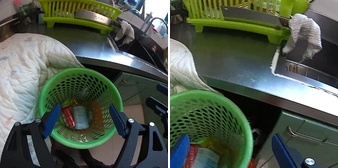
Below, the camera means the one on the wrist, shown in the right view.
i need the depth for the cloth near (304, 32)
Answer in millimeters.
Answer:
323
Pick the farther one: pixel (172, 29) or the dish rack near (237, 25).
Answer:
pixel (172, 29)
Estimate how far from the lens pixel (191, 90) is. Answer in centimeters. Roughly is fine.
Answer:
32
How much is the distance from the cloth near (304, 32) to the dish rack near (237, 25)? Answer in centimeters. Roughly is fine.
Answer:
21
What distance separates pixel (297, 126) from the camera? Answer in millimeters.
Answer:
314
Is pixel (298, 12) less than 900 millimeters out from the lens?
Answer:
Yes.
